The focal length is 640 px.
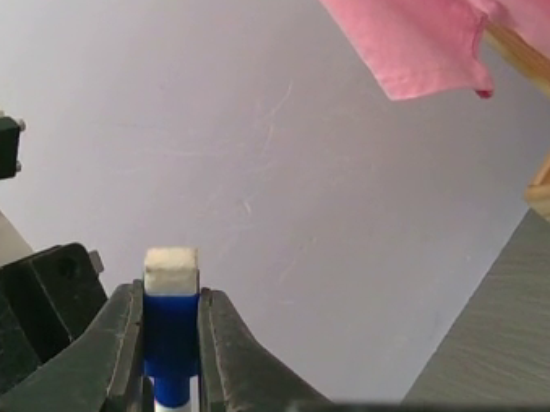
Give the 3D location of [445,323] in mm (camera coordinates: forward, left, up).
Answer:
(806, -204, -144)

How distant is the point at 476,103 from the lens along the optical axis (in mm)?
835

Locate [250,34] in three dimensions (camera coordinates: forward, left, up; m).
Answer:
(0.752, 0.030, 0.199)

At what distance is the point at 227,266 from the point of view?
0.735 metres

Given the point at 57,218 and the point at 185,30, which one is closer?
the point at 57,218

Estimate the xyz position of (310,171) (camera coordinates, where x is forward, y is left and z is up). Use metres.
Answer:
(0.769, -0.040, 0.041)

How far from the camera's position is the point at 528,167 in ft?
2.796

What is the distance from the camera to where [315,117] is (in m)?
0.773

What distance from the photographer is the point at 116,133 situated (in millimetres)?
701

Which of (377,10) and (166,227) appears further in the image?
(166,227)

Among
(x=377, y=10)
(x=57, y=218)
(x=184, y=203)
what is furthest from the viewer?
(x=184, y=203)

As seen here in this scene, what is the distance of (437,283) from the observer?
81.1 cm

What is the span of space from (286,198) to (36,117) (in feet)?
0.982

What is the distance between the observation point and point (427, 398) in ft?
2.166

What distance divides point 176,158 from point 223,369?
0.641m

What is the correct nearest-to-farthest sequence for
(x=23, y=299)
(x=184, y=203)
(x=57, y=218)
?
(x=23, y=299) < (x=57, y=218) < (x=184, y=203)

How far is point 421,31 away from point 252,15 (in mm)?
306

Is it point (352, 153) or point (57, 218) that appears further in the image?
point (352, 153)

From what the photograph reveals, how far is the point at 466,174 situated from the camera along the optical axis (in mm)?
829

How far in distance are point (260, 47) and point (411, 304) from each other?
35.6 centimetres

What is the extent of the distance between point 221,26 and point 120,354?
685 mm

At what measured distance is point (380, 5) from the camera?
18.93 inches

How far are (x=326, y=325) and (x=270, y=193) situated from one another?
170mm
